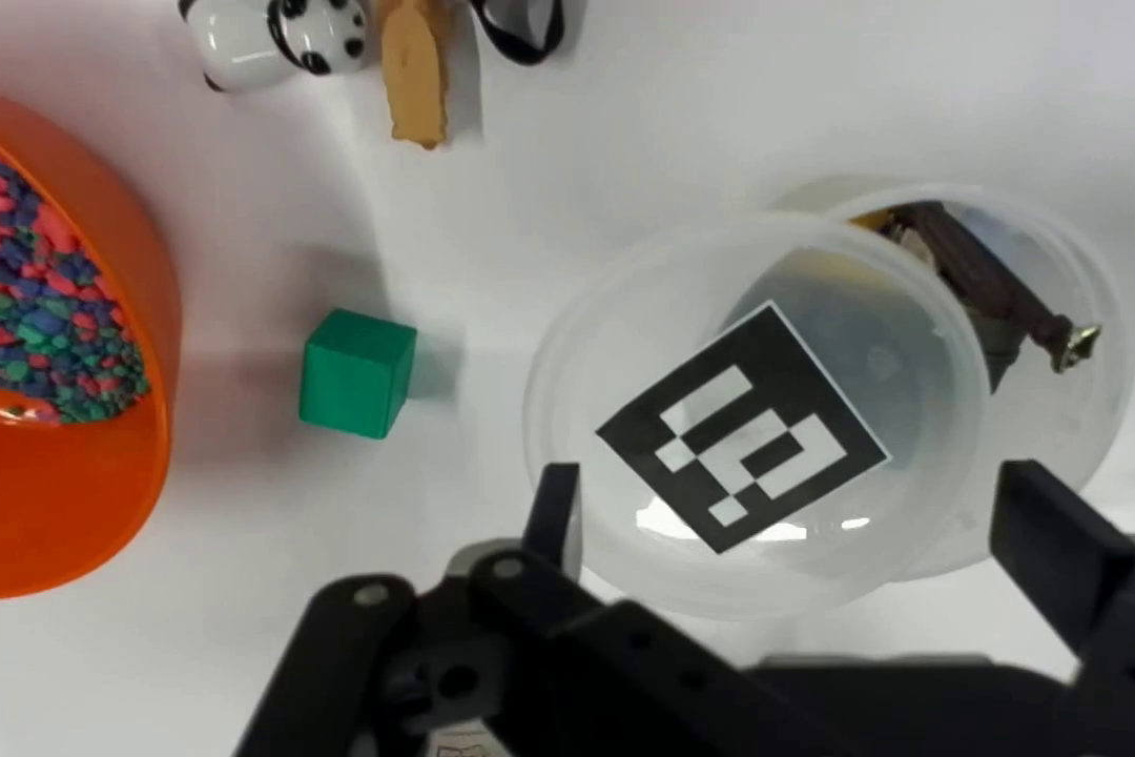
Suppose a straight sweep across the picture passes the green block located at (362, 348) and then the translucent lid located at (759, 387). Does it end on the right or left side?
(A) left
(B) right
B
Suppose the frame were flipped horizontally; would the green block located at (362, 348) then be leftward of the translucent lid?
(A) yes
(B) no
B
